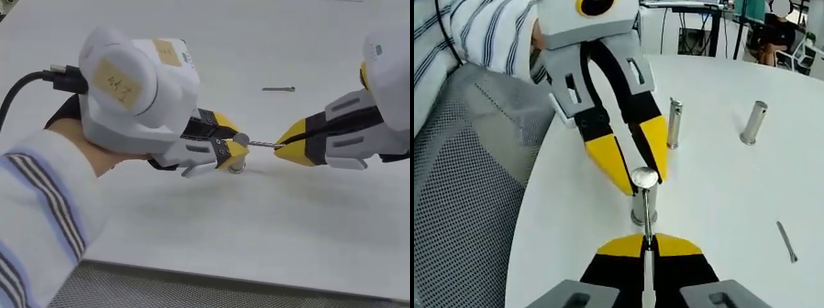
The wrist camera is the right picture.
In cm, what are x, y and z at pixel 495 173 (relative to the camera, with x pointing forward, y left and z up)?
(22.8, 17.2, -2.8)

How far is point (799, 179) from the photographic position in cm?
18.1

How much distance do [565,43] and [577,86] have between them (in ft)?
0.124

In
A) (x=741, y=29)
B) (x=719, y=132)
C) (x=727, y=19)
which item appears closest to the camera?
(x=719, y=132)

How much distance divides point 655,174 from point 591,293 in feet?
0.322

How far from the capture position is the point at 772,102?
0.319 m

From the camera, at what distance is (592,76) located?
42.9 centimetres

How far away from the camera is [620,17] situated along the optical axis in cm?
11.9

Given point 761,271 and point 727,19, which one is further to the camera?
point 727,19

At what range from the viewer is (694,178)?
0.687 ft

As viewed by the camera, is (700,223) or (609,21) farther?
(700,223)

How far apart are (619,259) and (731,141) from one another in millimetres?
241

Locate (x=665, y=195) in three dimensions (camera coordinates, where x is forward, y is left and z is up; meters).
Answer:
(0.198, -0.049, -0.044)

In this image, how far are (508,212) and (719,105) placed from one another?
1.266 feet

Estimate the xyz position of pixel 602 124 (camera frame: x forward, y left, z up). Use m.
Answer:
(0.132, 0.011, 0.020)

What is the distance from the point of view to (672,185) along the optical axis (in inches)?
8.13

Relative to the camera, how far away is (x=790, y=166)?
0.199 meters

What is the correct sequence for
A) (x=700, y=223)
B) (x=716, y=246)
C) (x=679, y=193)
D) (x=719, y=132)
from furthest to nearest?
(x=719, y=132), (x=679, y=193), (x=700, y=223), (x=716, y=246)

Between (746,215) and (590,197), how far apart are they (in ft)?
0.559

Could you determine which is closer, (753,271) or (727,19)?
(753,271)

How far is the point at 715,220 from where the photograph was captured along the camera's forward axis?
170 millimetres

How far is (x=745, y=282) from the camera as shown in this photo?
0.118 meters

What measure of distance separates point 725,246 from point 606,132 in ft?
0.491
